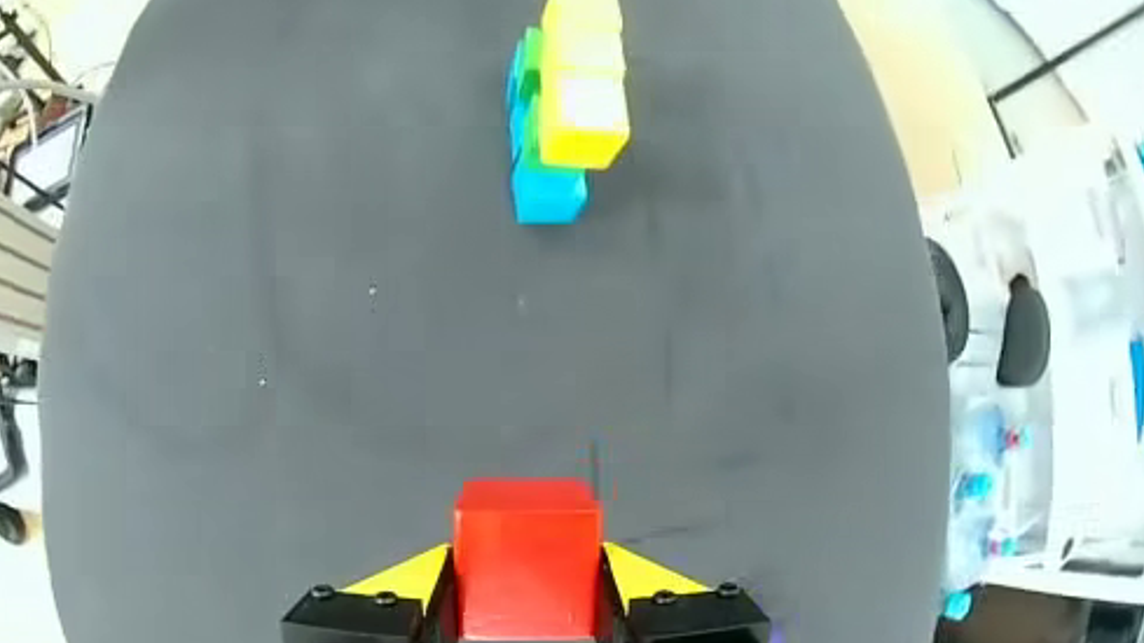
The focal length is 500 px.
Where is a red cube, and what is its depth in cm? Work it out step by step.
Pixel: (527, 559)
Edge pixels: (452, 559), (600, 559)
Apparent span = 600 - 452 = 148 px
True span ≈ 3.0 cm
Depth = focal length · true span / apparent span = 500 · 3.0 / 148 = 10.1 cm
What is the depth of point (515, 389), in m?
0.246
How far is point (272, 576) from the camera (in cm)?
20.9
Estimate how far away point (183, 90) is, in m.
0.220
